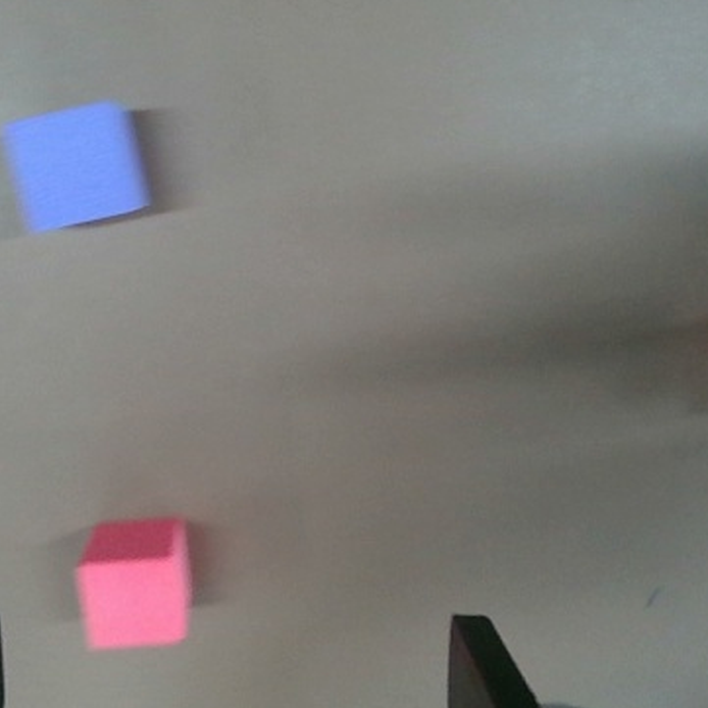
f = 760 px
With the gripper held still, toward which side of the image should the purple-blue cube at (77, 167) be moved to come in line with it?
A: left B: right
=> B: right
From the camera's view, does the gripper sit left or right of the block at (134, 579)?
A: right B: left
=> A: right
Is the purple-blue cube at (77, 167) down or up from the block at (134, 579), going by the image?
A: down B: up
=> B: up
